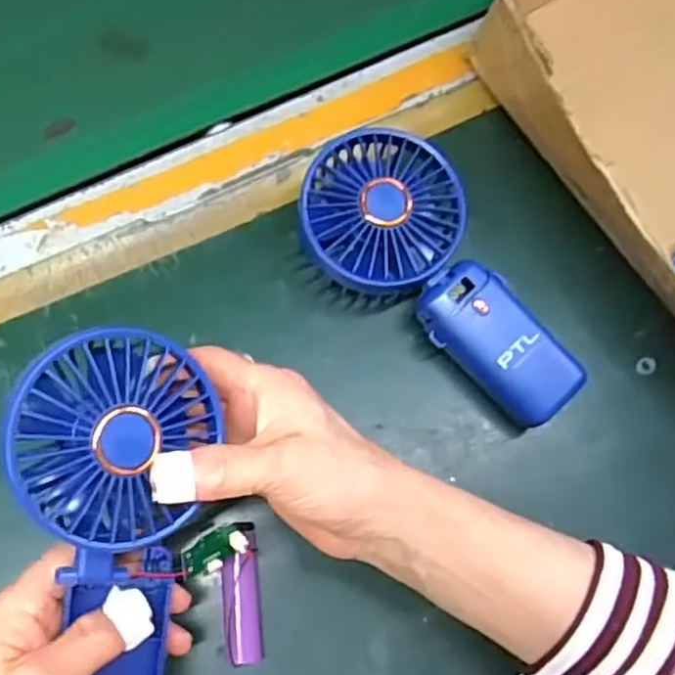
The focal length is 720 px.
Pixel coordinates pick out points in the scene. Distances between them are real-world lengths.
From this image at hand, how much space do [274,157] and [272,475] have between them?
0.23m

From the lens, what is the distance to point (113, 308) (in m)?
0.40

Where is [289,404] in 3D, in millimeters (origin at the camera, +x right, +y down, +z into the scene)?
(-20, 28, 294)

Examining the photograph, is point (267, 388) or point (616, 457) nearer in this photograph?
point (267, 388)

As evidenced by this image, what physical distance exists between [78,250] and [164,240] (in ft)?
0.16

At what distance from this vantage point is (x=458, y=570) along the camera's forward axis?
0.29 m

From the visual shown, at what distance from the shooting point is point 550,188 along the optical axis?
0.46m

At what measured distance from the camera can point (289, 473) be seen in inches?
10.63

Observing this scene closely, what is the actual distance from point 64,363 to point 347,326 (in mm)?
187

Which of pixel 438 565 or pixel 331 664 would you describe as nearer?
pixel 438 565

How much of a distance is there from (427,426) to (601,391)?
0.337 ft

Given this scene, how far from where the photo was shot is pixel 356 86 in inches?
18.03

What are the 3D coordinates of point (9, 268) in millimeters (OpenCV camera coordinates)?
(-185, -39, 397)

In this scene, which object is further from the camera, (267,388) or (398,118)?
(398,118)

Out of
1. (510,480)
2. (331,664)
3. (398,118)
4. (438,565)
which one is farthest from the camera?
(398,118)

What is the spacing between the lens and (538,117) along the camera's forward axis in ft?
1.42

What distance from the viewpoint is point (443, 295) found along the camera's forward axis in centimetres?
39.1

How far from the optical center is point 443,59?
467 millimetres

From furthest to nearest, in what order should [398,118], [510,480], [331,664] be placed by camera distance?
[398,118]
[510,480]
[331,664]

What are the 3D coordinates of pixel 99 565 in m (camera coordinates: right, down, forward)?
(-0.097, 0.093, 0.277)

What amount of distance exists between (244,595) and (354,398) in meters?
0.12

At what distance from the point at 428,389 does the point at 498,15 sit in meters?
0.21

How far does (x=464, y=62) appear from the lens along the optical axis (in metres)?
0.47
